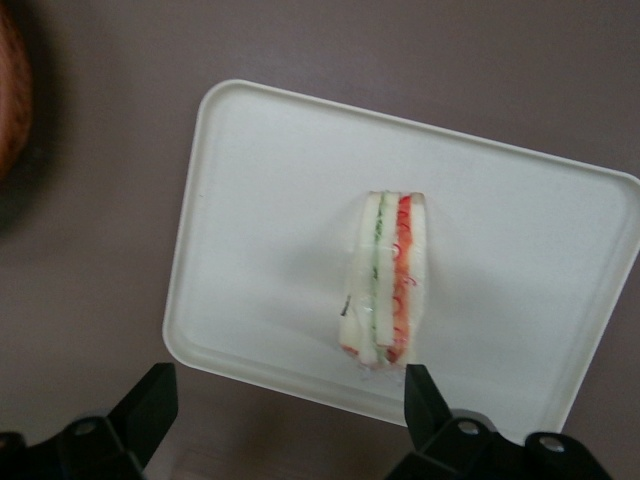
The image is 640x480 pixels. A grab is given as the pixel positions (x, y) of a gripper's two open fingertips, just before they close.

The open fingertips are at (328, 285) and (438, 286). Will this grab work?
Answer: Yes

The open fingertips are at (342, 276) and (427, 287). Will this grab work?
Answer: Yes

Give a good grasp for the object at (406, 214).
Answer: [[336, 269], [434, 287]]

